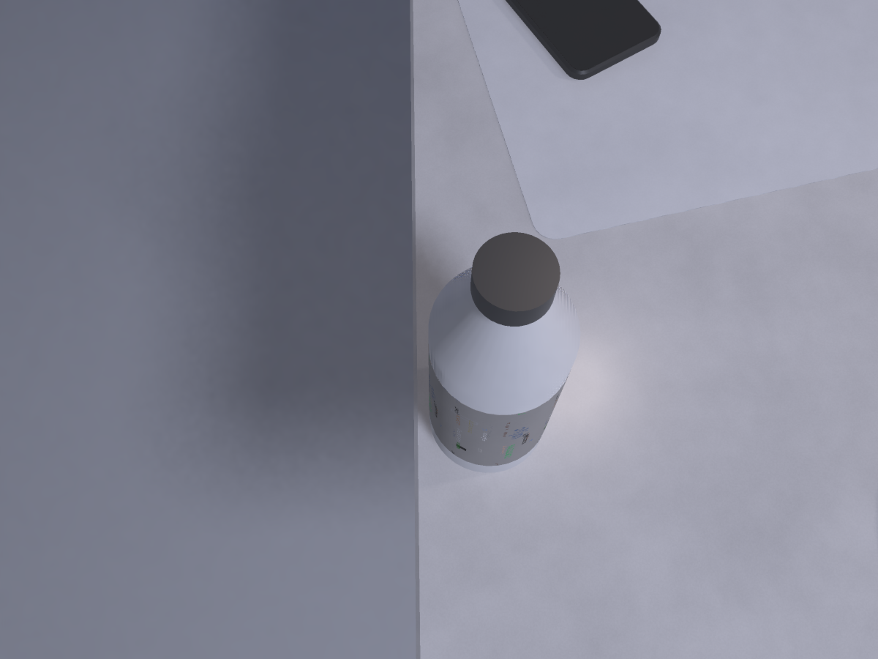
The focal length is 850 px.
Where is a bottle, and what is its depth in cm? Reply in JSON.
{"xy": [500, 354], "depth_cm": 30.7}
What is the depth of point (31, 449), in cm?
125.7
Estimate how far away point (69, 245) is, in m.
1.39
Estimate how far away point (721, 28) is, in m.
0.54
